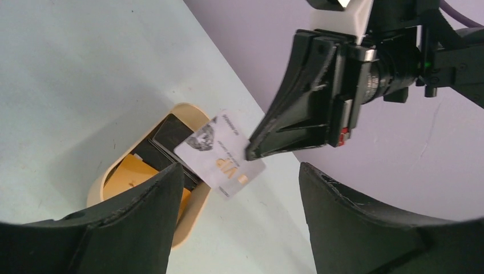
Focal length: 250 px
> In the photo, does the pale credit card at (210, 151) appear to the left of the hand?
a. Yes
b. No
a
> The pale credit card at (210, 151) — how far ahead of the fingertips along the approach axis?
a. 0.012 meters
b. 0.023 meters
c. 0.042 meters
c
